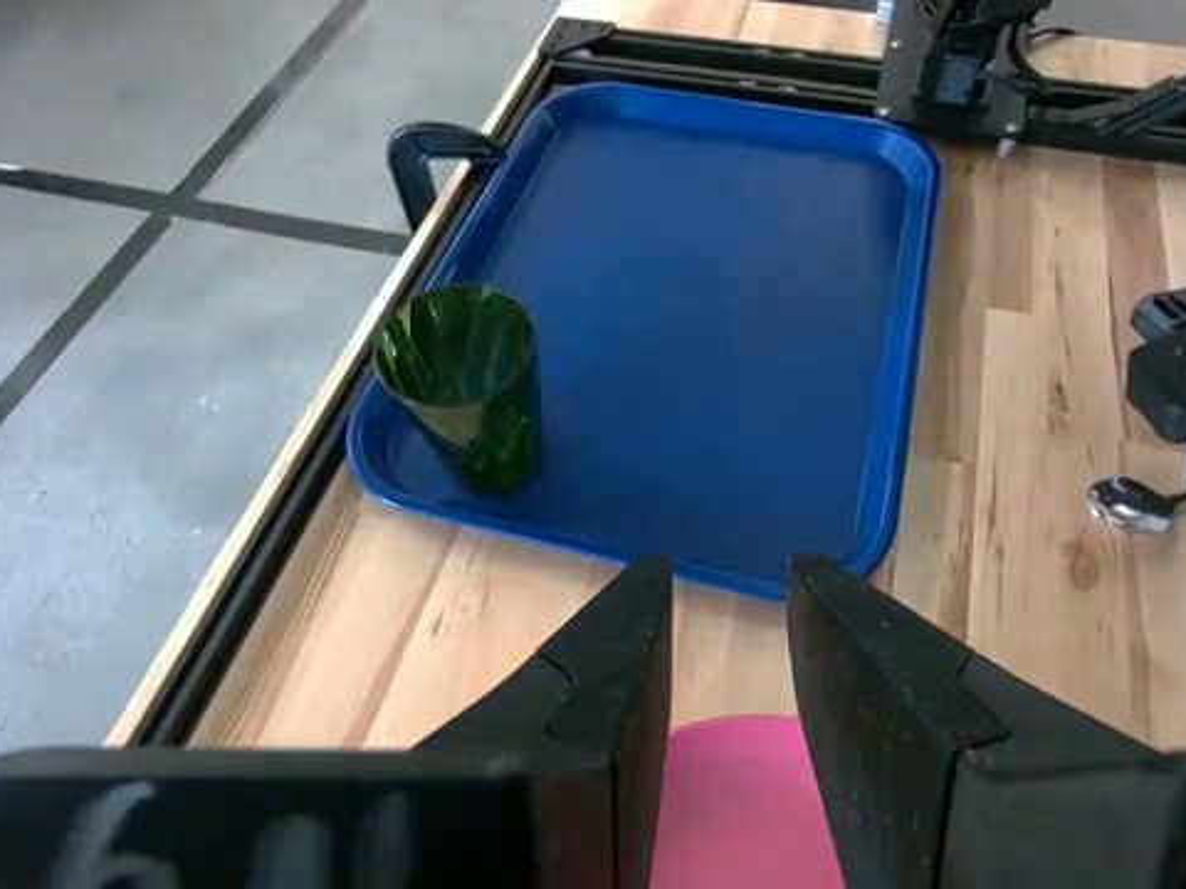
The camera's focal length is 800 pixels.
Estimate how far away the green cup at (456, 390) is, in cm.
48.4
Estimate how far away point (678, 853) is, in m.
0.390
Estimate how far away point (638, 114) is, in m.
0.729
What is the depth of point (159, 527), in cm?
149.0
